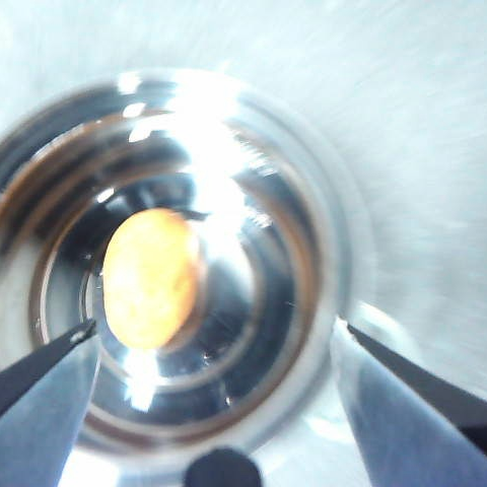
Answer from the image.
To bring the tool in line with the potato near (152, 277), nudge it left.
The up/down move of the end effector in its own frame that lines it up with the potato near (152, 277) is 4.3 centimeters down.
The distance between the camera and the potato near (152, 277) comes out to 26.6 centimeters.
